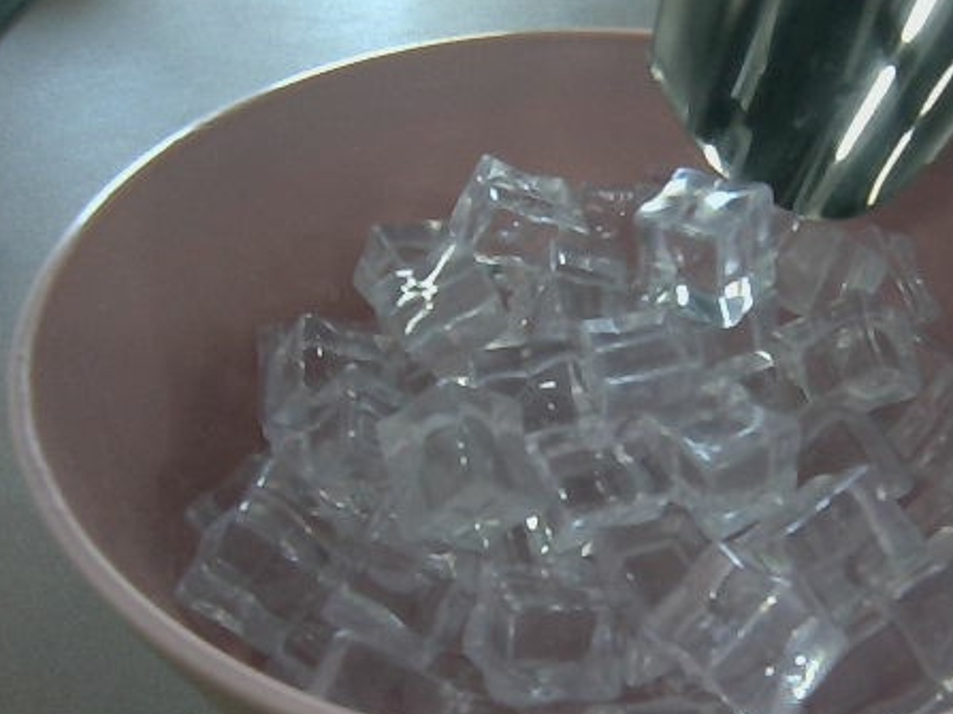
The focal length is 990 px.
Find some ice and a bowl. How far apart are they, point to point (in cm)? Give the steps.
Ice: pixel (708, 252), depth ≈ 20.6 cm
Bowl: pixel (231, 231), depth ≈ 21.7 cm
Gap in the image plane ≈ 10.3 cm
Depth gap = 21.7 - 20.6 = 1.1 cm
Distance = √(gap in the image plane² + depth gap²) = √(10.3² + 1.1²) = 10.4 cm
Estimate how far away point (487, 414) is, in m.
0.191
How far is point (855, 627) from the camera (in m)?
0.168
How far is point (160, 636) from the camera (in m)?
0.118
